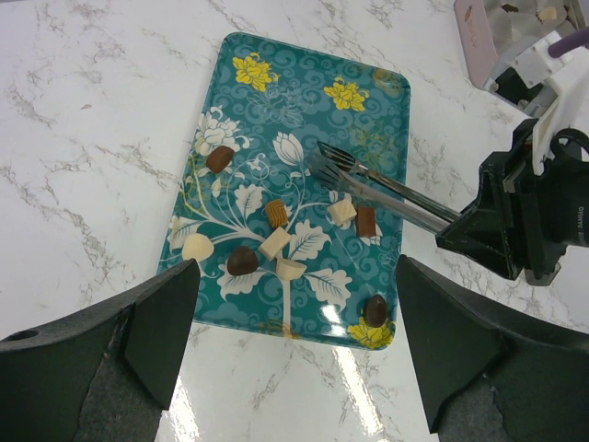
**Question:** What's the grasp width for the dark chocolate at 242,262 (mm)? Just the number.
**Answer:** 31

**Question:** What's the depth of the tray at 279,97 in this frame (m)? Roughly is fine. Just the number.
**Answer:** 0.48

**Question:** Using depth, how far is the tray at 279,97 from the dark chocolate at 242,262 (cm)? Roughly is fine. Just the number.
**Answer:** 23

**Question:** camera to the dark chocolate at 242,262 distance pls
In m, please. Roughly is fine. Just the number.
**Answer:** 0.38

